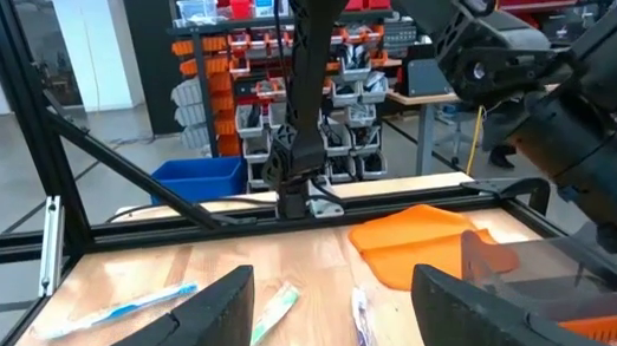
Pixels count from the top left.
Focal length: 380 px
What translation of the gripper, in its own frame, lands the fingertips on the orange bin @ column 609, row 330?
26.7 cm to the right, 15.7 cm down, 18.2 cm forward
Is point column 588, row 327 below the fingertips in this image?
yes
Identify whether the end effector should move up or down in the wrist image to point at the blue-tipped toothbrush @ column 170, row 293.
down
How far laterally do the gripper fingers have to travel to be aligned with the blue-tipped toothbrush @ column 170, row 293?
17.6 cm to the left
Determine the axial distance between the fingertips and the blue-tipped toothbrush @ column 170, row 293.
34.1 cm
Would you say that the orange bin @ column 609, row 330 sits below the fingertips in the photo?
yes
